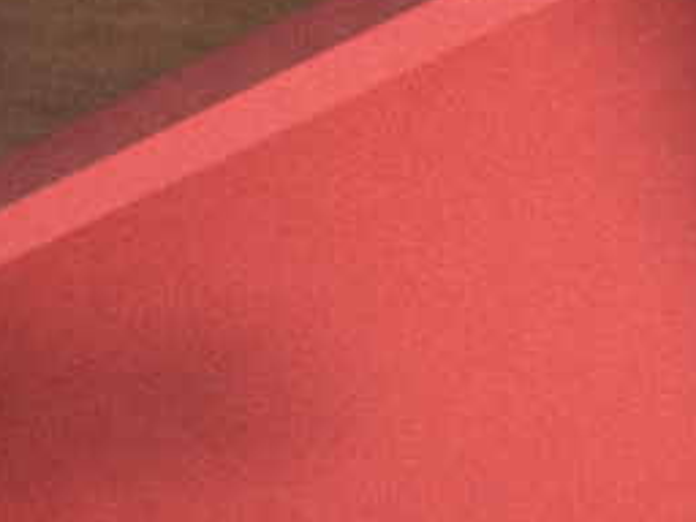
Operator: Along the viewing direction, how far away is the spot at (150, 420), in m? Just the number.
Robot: 0.237
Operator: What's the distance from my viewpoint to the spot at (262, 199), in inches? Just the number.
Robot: 8.5
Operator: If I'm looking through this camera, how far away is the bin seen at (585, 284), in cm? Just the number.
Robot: 21.8
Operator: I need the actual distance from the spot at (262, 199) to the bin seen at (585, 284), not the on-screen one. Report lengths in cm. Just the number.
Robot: 7.2
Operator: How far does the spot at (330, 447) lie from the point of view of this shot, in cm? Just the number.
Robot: 23.7
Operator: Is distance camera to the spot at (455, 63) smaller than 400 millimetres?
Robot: Yes.
